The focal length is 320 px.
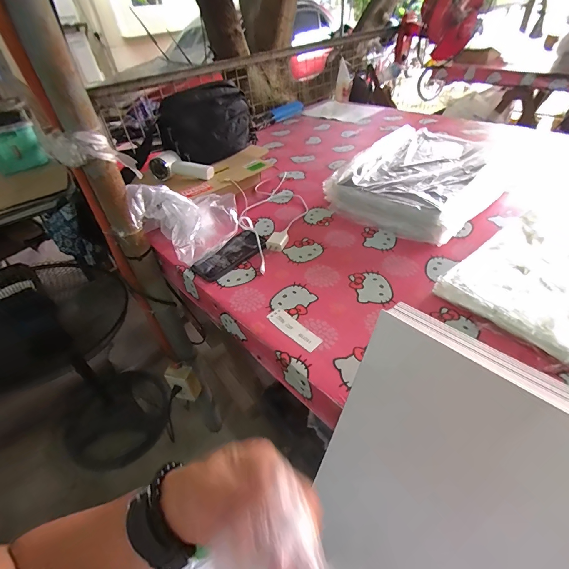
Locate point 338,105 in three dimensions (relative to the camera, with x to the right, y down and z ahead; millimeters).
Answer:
(249, -834, 1509)

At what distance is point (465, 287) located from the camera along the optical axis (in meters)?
0.525

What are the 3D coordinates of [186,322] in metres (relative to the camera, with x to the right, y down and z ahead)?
(-0.439, 0.171, 1.459)

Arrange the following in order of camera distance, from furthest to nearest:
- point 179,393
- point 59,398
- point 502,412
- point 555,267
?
point 59,398, point 179,393, point 555,267, point 502,412

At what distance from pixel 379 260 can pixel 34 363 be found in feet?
4.708

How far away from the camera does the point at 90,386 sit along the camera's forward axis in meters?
1.427

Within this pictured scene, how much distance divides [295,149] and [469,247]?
718 millimetres

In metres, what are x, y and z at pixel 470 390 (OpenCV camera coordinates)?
(0.168, 0.096, 0.293)

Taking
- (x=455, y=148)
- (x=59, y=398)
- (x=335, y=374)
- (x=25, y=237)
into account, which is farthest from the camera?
(x=59, y=398)

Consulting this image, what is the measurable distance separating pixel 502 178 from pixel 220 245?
2.187 ft

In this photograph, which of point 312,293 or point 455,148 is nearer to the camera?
point 312,293

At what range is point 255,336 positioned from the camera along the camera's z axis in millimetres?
543

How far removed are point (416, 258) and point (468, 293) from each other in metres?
0.145

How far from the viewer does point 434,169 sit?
0.748m

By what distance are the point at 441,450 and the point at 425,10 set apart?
1926 mm

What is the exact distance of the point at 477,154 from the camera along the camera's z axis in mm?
758

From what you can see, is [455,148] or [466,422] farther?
[455,148]

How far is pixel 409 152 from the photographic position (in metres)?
0.835

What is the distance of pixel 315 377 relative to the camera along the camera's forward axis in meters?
0.468

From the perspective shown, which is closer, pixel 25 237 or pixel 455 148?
pixel 455 148

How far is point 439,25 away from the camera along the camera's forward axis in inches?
60.37

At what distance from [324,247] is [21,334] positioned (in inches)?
52.15

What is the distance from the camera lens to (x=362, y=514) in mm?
362
